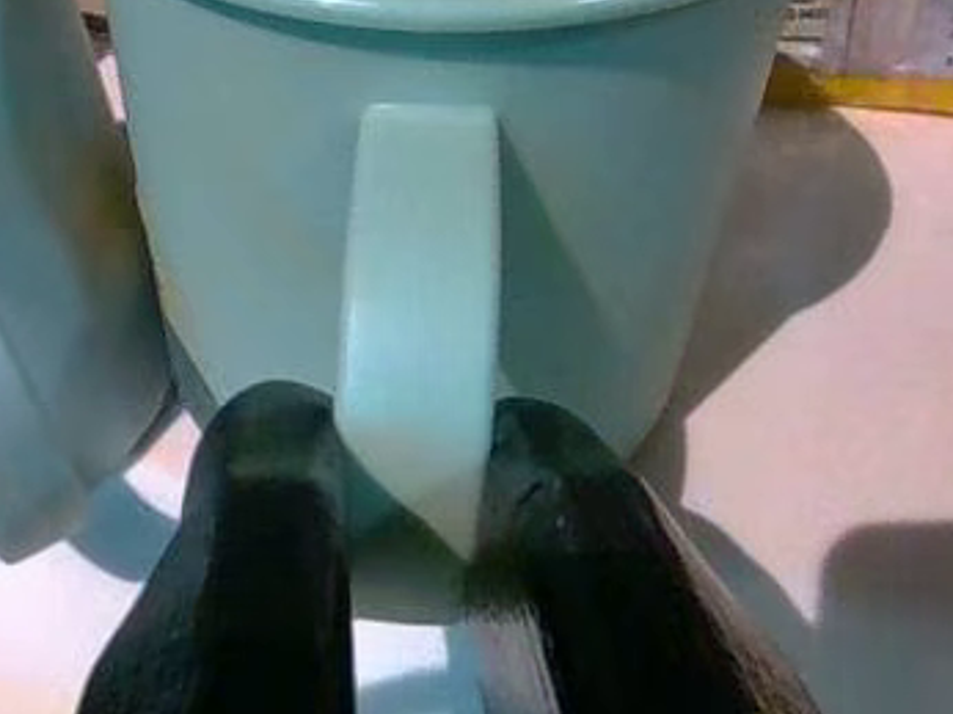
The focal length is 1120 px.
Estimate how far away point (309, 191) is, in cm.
12.1
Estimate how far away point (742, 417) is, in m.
0.159
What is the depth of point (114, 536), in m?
0.162
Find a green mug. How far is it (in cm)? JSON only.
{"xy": [466, 62], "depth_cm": 10.3}
